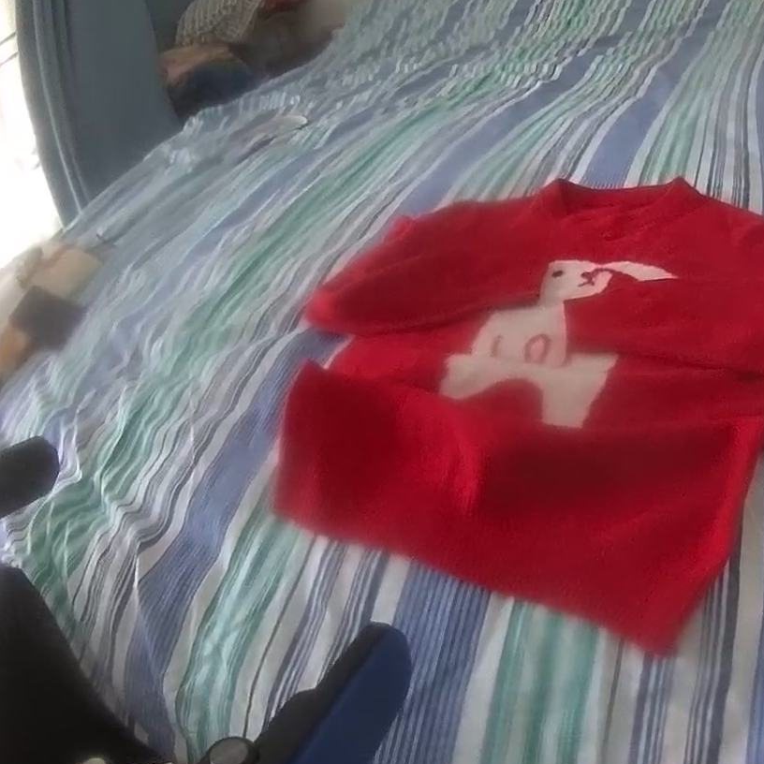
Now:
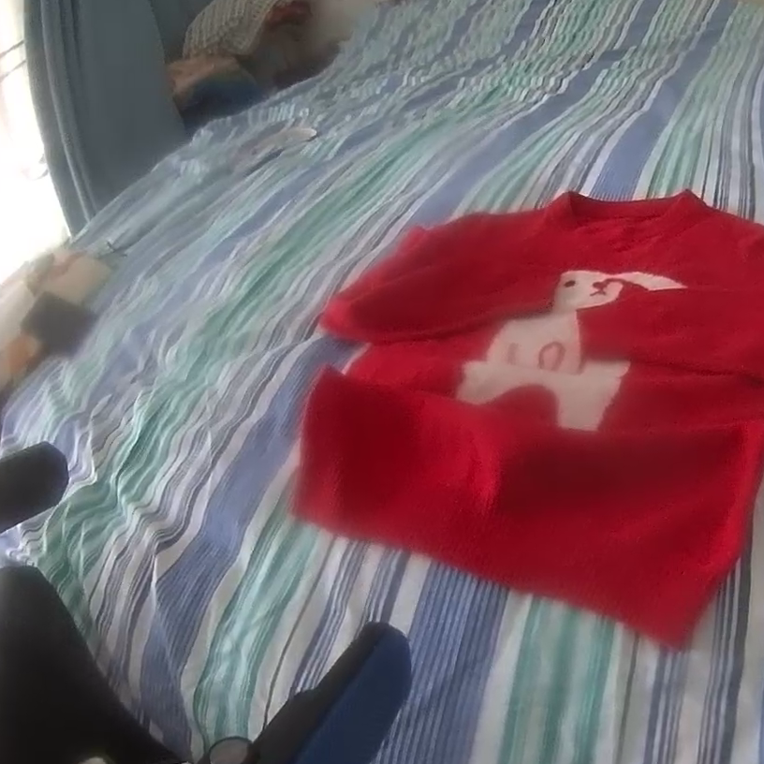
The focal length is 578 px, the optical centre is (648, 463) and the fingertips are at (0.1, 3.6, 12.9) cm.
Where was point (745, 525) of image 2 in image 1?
[735, 526]
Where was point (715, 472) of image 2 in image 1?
[704, 470]
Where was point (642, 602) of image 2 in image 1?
[627, 606]
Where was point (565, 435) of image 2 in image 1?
[549, 432]
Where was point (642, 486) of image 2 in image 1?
[629, 485]
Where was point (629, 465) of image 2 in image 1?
[615, 463]
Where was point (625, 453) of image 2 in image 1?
[612, 450]
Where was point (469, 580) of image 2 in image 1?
[450, 582]
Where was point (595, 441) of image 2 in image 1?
[580, 437]
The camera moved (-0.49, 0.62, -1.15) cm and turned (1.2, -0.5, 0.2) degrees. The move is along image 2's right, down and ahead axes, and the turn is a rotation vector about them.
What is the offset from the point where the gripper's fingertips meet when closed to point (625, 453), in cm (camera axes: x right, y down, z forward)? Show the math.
Same point in image 1: (612, 450)
Lens distortion: small
With the camera's turn undone = (612, 450) rotated by (-1.2, 0.5, -0.2) degrees = (617, 462)
Parallax in y = 462 - 453 = 9 px, too small to triangulate
Depth ≈ 33.8 cm
Right of the camera = (x - centre x) * depth / focal length = (625 - 648) * 33.8 / 578 = -1.3 cm
Down from the camera = (y - centre y) * depth / focal length = (453 - 463) * 33.8 / 578 = -0.6 cm
From the fingertips = (right, down, depth) - fingertips = (-1.3, -0.6, 33.8) - (0.1, 3.6, 12.9) = (-1.4, -4.2, 20.9) cm
Between the fingers? no
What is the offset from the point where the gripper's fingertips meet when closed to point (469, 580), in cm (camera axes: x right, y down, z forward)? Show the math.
Same point in image 1: (450, 582)
Lens distortion: too large to triangulate
Depth ≈ 30.9 cm
Right of the camera ≈ -10.1 cm
Down from the camera ≈ 6.5 cm
From the fingertips = (right, down, depth) - fingertips = (-10.1, 6.5, 30.9) - (0.1, 3.6, 12.9) = (-10.2, 2.9, 18.0) cm
Between the fingers? no
